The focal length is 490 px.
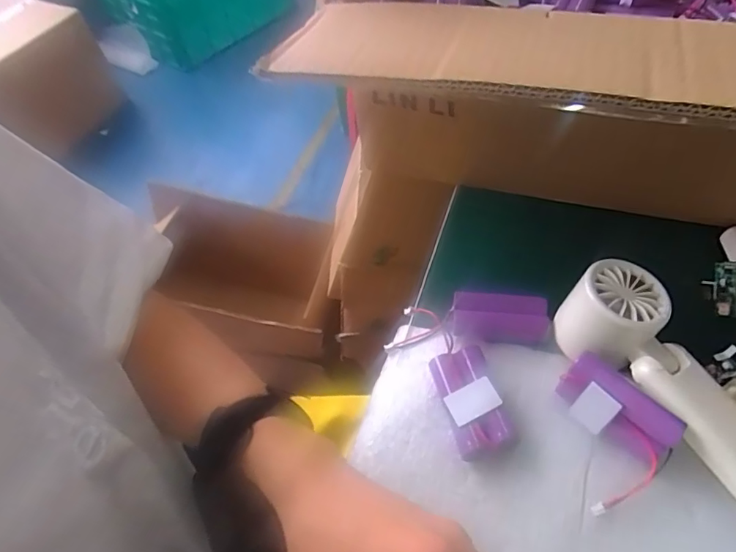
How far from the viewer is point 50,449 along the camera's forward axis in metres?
0.227

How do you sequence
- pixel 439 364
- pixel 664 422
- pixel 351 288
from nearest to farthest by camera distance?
pixel 664 422
pixel 439 364
pixel 351 288

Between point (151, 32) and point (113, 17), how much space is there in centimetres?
15.3

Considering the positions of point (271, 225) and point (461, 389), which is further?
point (271, 225)

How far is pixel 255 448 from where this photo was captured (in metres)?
0.267

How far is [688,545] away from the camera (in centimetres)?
24.4

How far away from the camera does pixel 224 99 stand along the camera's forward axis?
6.287 ft

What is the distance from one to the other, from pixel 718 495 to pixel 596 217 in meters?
0.230

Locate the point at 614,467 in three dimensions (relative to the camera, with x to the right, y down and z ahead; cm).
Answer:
(13.9, 10.8, 26.6)

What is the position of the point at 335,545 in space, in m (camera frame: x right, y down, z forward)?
(-0.014, 0.116, 0.214)

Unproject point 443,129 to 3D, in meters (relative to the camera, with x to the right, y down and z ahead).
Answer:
(0.061, -0.117, 0.394)

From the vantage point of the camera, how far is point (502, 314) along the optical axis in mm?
337

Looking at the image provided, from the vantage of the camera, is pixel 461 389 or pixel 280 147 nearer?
pixel 461 389

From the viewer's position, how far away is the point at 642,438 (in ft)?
0.861

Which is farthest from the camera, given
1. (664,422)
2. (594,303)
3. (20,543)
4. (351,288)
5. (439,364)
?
(351,288)

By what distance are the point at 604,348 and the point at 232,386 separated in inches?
9.34

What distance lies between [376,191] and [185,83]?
160.0 centimetres

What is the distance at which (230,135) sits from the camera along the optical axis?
6.422ft

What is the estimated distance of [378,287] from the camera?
71.9cm

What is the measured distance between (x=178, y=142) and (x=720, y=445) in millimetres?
2094

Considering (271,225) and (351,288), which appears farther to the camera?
(271,225)

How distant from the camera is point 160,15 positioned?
1831mm

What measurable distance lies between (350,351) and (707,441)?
629mm
